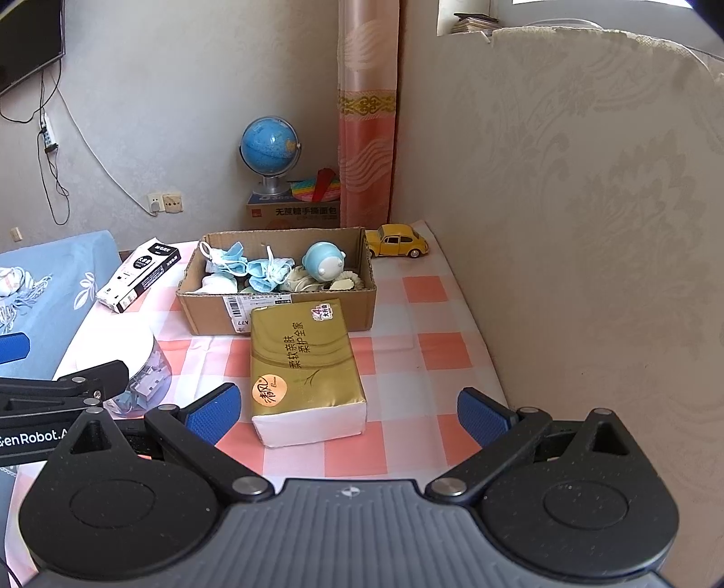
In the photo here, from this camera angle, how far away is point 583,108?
18.0cm

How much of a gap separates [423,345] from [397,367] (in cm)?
4.6

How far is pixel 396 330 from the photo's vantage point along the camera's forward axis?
408 mm

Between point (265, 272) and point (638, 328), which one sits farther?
point (265, 272)

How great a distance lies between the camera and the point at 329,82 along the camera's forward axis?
3.413ft

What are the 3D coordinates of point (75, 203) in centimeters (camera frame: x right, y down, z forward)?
(-133.9, -51.4, 117.7)

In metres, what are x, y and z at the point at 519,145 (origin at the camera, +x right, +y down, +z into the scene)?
(0.174, -0.169, 0.288)

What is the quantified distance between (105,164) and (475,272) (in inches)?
60.46

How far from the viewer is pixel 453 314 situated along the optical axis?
0.429 m

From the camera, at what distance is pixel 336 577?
36 mm

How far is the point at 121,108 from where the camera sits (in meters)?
0.954

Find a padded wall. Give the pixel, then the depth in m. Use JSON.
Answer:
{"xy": [588, 226], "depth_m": 0.206}

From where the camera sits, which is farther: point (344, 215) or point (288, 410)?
point (344, 215)

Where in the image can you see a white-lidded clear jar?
(145, 376)

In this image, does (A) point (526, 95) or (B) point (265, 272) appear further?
(B) point (265, 272)

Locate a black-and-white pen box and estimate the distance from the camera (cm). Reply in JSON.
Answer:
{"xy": [140, 278], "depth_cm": 45.5}

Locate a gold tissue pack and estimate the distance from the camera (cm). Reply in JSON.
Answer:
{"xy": [303, 367], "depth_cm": 29.0}

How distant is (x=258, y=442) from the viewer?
0.295 m

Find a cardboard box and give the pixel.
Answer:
(350,310)

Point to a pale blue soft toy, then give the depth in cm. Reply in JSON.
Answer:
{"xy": [324, 263], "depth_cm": 38.7}

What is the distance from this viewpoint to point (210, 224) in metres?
1.375

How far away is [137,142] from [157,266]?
1.035 m

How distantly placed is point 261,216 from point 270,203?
0.059 meters
